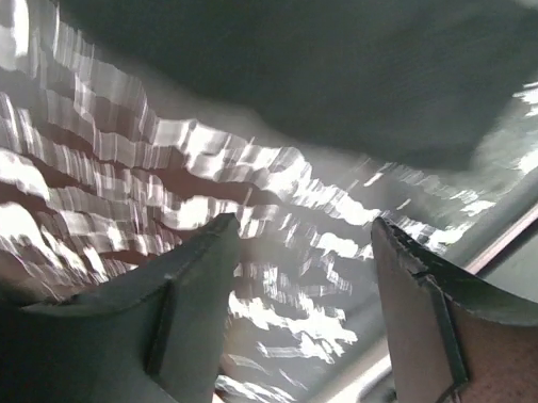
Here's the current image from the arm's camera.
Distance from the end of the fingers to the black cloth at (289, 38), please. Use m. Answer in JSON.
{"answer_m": 0.119}

